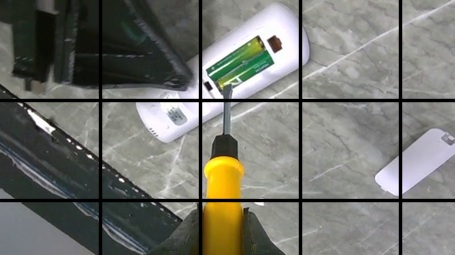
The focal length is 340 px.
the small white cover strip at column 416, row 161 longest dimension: 6.2 cm.
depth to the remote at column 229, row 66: 23.7 cm.
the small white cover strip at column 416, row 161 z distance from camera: 25.2 cm.
